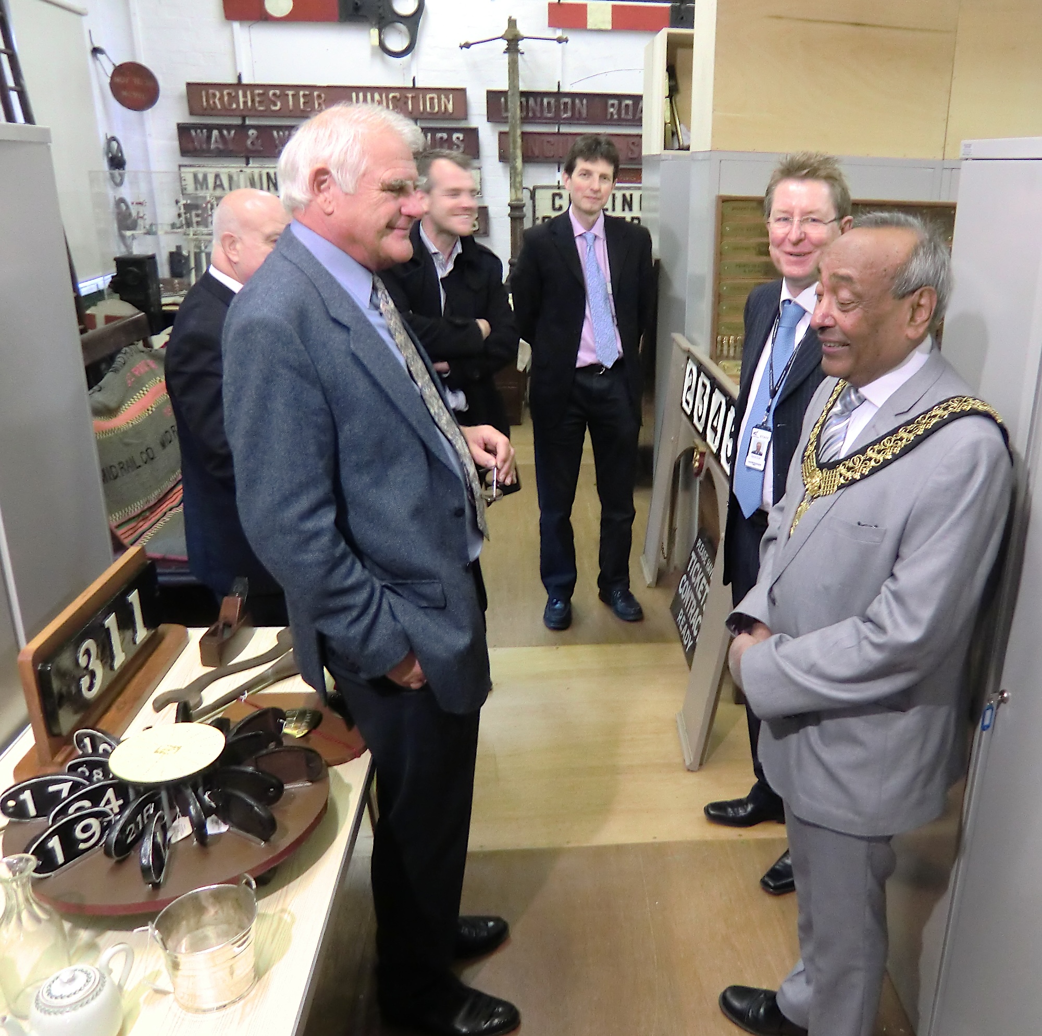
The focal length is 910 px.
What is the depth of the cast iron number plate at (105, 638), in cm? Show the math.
Endpoints: (157, 583), (42, 713)
True span: about 33.3 cm
Apparent span = sqrt((157 - 42)^2 + (713 - 583)^2) = 174 px
Distance = focal length * true span / apparent span = 910 * 33.3 / 174 = 174.2 cm
